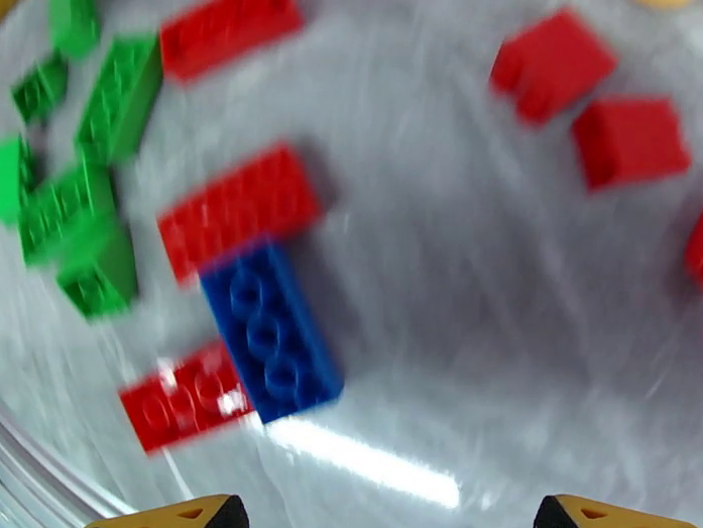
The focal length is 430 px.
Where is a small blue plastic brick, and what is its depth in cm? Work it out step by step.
Location: (263, 318)
Edges: (237, 258), (305, 409)
Size in the image = √((305 − 237)² + (409 − 258)²) = 166 px
Real size ≈ 6.1 cm
Depth = focal length × real size ÷ size in the image = 430 × 6.1 ÷ 166 = 15.8 cm
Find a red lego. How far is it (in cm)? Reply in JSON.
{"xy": [552, 65], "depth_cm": 12.6}
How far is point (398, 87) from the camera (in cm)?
16.1
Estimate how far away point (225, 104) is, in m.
0.166
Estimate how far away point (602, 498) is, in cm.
17.0
